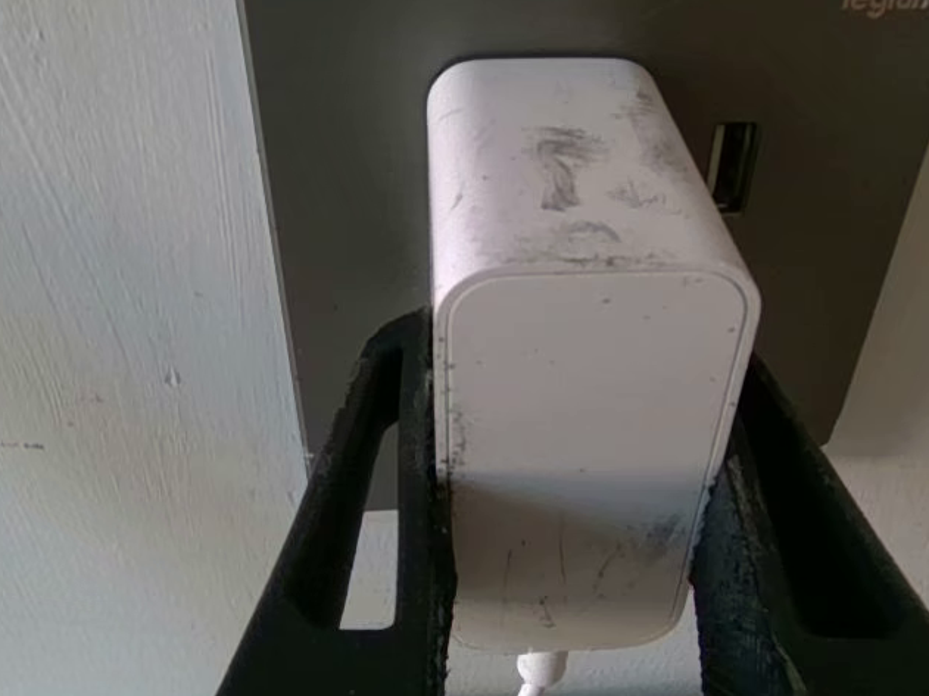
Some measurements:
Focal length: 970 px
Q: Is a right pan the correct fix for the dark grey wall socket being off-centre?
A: Yes.
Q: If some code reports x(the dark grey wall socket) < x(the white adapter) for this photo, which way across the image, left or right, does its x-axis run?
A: Left.
